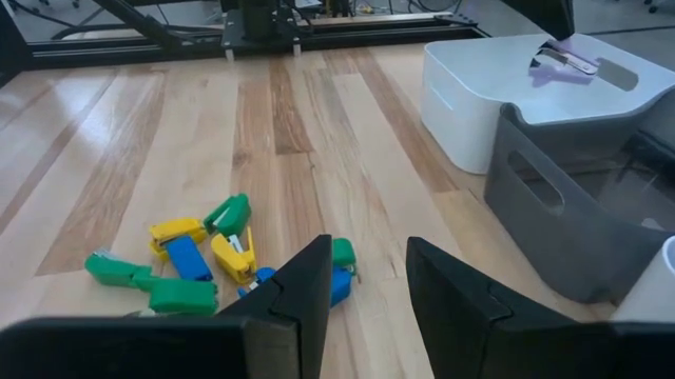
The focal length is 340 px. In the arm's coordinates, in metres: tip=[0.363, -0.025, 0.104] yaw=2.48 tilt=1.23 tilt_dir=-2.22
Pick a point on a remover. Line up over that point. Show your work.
Remover: pixel (563, 61)
Where the gripper would land: below the image
Offset right in the image: about 0.203 m
Offset up in the image: about 0.258 m
Image right, in the arm's axes = (cos(yaw), sin(yaw)) = (cos(2.48), sin(2.48)) = (-0.789, 0.614)
Image up, in the arm's axes = (-sin(yaw), cos(yaw)) = (-0.614, -0.789)
Move = offset right * image right + offset up * image up = 0.203 * (-0.789, 0.614) + 0.258 * (-0.614, -0.789) = (-0.319, -0.079) m
Target = tip + move = (0.363, -0.025) + (-0.319, -0.079) = (0.044, -0.104) m
Length of the move = sqrt((-0.319)^2 + (-0.079)^2) = 0.329 m
Lined up to begin with (within 0.02 m)? 0.329 >= 0.02, so no
